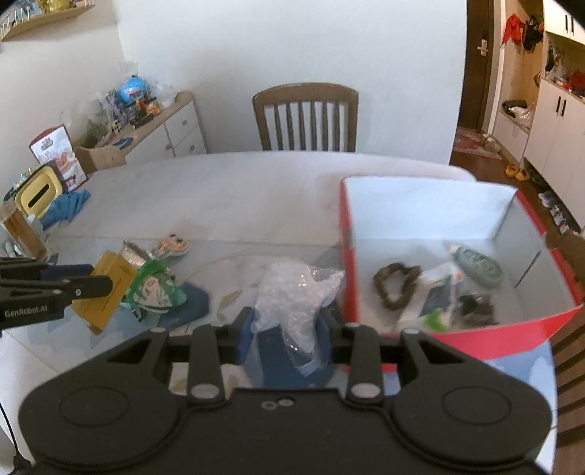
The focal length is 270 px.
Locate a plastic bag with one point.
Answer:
(293, 296)

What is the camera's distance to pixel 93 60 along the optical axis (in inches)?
30.40

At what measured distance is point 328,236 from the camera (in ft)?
1.383

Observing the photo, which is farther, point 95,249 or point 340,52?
point 340,52

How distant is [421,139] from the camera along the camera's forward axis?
117.2 centimetres

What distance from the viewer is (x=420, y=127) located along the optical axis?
3.695 feet

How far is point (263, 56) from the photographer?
985 mm

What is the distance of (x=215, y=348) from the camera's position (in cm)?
7.8

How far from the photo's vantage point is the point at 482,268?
0.323 meters

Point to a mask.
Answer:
[155, 292]

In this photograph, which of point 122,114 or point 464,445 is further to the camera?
point 122,114

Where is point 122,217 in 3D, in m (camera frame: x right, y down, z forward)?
(-0.374, -0.073, 0.533)

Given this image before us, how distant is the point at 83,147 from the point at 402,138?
1.396 meters

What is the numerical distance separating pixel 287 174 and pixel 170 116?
30.90 inches

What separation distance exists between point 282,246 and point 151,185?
1.351 feet

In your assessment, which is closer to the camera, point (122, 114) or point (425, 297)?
point (425, 297)

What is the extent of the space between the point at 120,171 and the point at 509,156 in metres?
3.047

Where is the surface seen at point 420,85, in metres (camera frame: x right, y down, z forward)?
(0.608, -0.752, 0.968)

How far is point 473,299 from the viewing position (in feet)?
0.911
